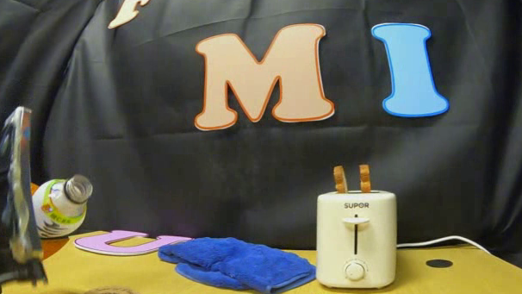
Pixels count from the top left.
| the white toaster at (354, 238) width | 12.8 centimetres |
| farther of the bottle at (59, 197) and the blue cloth at (224, 262) | the blue cloth |
| the white toaster at (354, 238) distance from viewpoint | 40.7 centimetres |
